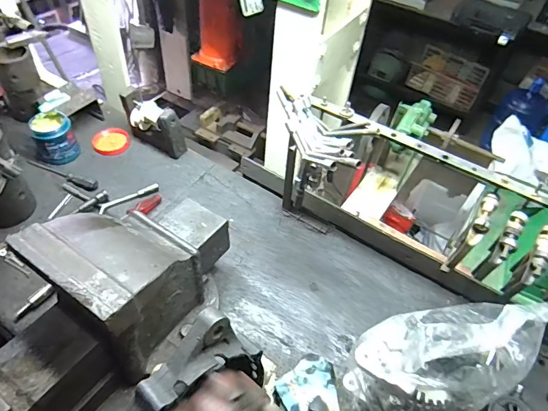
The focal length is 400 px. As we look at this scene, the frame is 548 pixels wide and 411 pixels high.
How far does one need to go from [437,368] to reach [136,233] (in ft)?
1.556

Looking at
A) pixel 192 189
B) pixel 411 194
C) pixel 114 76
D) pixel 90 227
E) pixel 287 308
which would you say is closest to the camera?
pixel 90 227

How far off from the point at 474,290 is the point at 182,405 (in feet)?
2.254

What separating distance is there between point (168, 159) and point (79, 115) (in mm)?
287

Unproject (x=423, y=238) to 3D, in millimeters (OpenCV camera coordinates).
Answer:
(701, 157, 1871)

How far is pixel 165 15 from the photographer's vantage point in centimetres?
135.3

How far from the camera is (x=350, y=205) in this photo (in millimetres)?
1088

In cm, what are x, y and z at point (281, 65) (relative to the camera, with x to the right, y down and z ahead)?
(1.6, -32.5, 92.8)

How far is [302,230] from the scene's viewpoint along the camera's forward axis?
0.928 m

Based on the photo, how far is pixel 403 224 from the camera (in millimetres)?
1577

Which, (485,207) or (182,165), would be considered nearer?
(485,207)

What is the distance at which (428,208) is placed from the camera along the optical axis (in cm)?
186.8

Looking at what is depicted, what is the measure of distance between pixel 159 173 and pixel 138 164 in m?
0.069

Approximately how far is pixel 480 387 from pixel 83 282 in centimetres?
52.7

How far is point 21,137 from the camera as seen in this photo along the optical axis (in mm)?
1104

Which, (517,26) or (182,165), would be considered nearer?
(182,165)

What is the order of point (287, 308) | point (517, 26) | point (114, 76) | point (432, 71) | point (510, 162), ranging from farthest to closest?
point (432, 71)
point (517, 26)
point (510, 162)
point (114, 76)
point (287, 308)

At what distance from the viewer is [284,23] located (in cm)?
86.8

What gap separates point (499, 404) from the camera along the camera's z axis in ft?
2.092

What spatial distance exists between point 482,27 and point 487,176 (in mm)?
1989

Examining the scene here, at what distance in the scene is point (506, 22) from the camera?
7.070 ft

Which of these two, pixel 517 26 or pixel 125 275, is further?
pixel 517 26

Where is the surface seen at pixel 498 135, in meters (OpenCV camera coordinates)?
(0.800, -0.248, 1.419)
